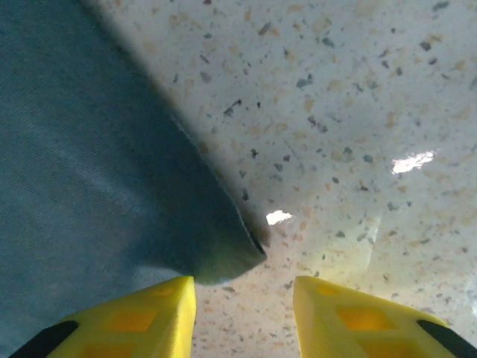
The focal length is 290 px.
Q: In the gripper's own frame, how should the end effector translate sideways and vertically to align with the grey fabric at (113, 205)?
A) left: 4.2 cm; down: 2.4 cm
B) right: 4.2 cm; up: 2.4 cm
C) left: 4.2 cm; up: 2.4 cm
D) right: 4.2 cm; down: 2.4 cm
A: C
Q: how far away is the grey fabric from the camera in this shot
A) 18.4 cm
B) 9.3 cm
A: B
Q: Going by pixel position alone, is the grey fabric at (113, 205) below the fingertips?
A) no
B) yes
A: A
